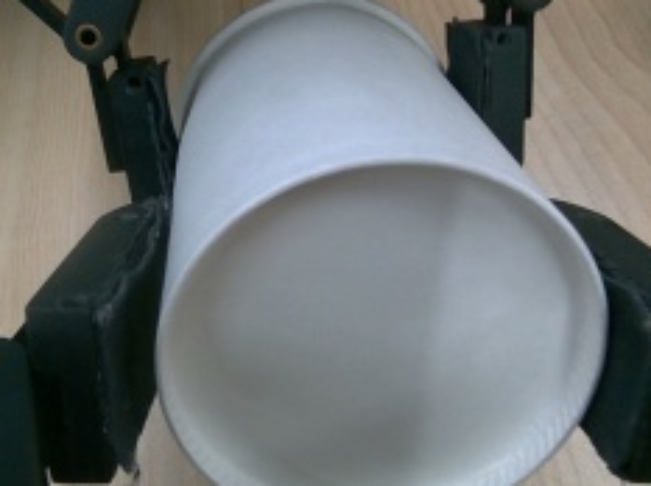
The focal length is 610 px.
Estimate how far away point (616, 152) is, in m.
0.19
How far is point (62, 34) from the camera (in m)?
0.12
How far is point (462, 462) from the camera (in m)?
0.08
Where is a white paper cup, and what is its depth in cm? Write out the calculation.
Pixel: (378, 353)
Edge pixels: (171, 244), (602, 291)
Apparent size = √((602 − 171)² + (291 − 244)²) = 434 px
True size ≈ 5.1 cm
Depth = focal length × true size / apparent size = 610 × 5.1 / 434 = 7.2 cm
